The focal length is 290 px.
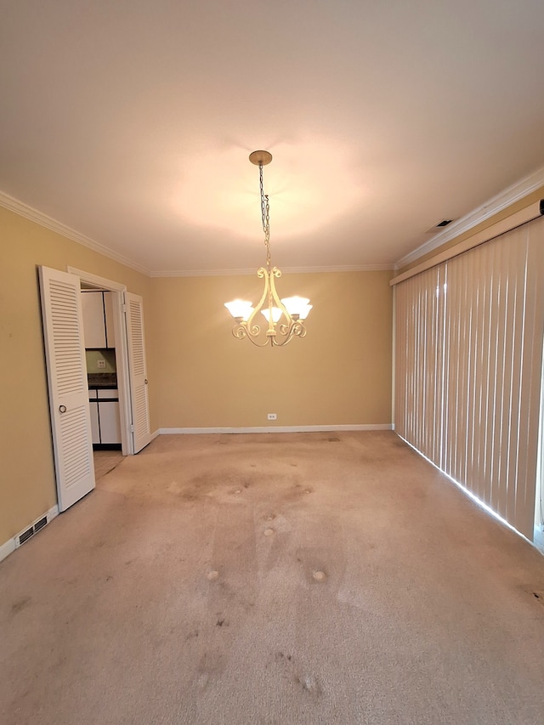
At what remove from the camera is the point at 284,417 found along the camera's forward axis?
467cm

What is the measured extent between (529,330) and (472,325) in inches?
23.7

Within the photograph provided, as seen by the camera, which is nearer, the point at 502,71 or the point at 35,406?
the point at 502,71

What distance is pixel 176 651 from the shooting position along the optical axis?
4.58 feet

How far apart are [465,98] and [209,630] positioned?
111 inches

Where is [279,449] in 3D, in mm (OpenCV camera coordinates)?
(97, 1160, 3943)

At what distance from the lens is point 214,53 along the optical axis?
110 cm

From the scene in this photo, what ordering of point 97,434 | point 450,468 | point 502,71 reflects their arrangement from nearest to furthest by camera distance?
point 502,71 < point 450,468 < point 97,434

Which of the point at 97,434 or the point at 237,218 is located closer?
the point at 237,218

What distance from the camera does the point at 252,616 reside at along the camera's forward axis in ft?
5.15

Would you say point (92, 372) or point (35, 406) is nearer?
point (35, 406)

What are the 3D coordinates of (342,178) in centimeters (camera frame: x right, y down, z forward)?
(47, -123, 197)

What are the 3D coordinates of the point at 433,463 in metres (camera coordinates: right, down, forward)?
(1.84, 1.15, 3.37)

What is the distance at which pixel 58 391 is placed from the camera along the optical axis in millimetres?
2549

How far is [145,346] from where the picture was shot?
4.32m

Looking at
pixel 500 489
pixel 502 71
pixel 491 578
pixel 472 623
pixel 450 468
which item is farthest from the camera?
pixel 450 468

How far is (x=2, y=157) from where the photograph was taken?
1653mm

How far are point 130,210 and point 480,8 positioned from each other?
232 cm

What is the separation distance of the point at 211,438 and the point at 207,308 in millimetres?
1995

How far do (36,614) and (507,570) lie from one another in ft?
9.09

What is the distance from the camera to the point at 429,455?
11.3 feet

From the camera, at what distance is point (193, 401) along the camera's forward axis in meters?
4.70

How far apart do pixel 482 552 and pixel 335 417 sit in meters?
2.71
